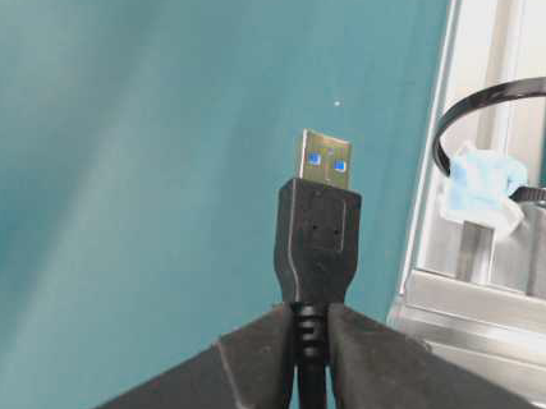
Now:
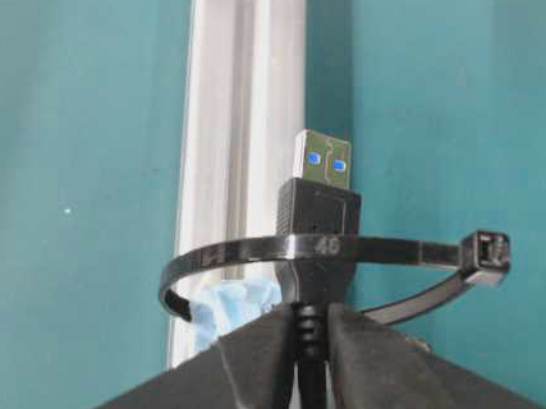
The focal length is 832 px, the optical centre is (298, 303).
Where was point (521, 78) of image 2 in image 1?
out of view
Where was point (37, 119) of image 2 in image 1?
[320, 28]
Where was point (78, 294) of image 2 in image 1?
hidden
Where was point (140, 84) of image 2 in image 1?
[406, 11]
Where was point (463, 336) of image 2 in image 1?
out of view
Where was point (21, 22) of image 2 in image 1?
out of view
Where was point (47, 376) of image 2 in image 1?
hidden
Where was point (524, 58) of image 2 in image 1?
out of view
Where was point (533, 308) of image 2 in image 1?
out of view
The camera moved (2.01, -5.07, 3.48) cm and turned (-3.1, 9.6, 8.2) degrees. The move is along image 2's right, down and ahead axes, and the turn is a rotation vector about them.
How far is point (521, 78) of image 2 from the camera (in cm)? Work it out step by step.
Same point in image 1: out of view, so can't triangulate
Estimated depth ~ 26.2 cm
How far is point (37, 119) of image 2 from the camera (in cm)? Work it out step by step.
Same point in image 1: (320, 28)
Lens distortion: small
Corrected for the turn = (320, 28) rotated by (3.1, -9.6, -8.2) degrees = (135, -17)
Parallax in y = -17 - 119 = -136 px
Pixels from centre = -17 - 303 = -320 px
Depth = (focal length * move down - pixels from centre * move ahead) / parallax = (832 * (-5.07) - (-320) * 3.48) / (-136) = (-4218.24 - (-1113.6)) / (-136) = -3104.64 / (-136) = 22.8 cm
